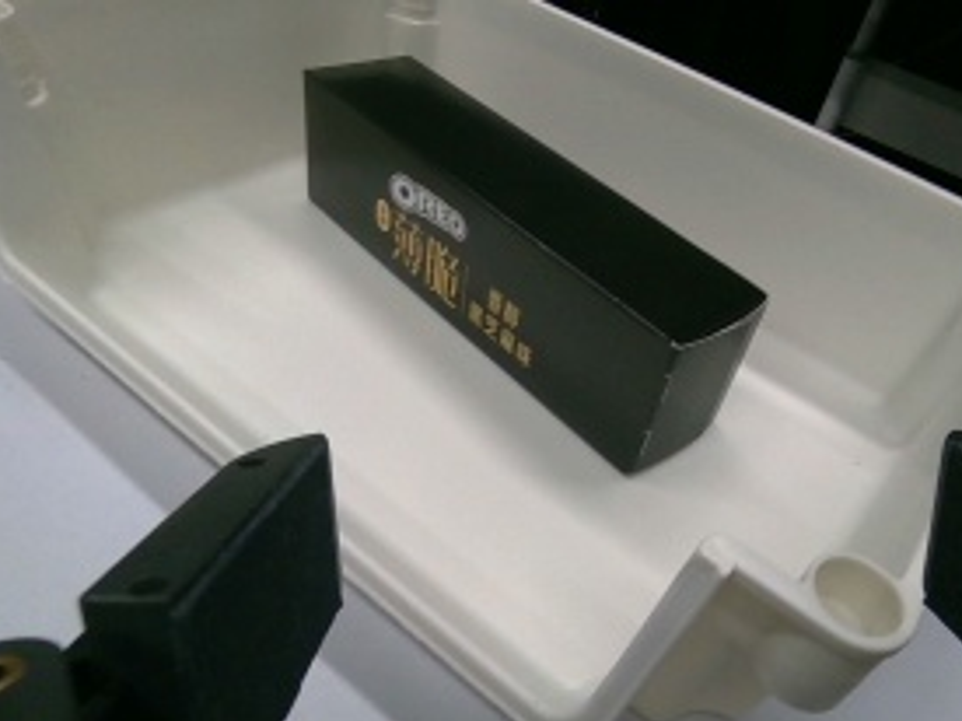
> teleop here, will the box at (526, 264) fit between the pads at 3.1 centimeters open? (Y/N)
N
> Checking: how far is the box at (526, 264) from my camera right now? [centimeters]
That's 23.5 centimeters.
